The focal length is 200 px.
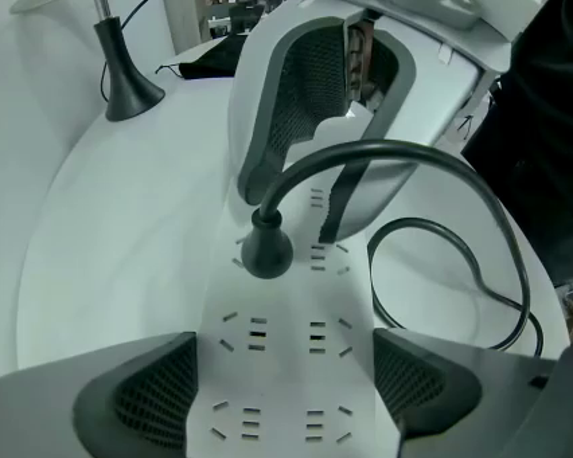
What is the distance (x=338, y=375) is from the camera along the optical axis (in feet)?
0.252

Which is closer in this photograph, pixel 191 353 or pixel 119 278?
pixel 191 353

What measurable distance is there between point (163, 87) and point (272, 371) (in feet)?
1.346

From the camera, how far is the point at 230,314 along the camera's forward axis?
0.088 m

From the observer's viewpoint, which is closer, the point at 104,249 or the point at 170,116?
the point at 104,249

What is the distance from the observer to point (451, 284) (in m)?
0.135

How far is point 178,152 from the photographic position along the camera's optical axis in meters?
0.190

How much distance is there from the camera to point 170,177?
172 mm

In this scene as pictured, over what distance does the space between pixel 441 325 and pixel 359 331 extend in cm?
8.8

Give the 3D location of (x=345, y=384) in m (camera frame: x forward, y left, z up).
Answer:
(0.075, -0.026, -0.070)

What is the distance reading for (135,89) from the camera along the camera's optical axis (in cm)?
21.5

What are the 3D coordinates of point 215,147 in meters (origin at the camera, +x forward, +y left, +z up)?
(0.196, 0.073, 0.085)

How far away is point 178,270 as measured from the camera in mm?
129

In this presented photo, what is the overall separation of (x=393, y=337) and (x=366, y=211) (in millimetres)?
52

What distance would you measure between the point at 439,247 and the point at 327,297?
0.129m

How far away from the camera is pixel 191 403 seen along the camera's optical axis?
0.214 ft

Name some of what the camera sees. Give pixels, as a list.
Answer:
- black cord [466,171]
- white power strip [280,430]

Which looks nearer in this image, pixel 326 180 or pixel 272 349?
pixel 272 349
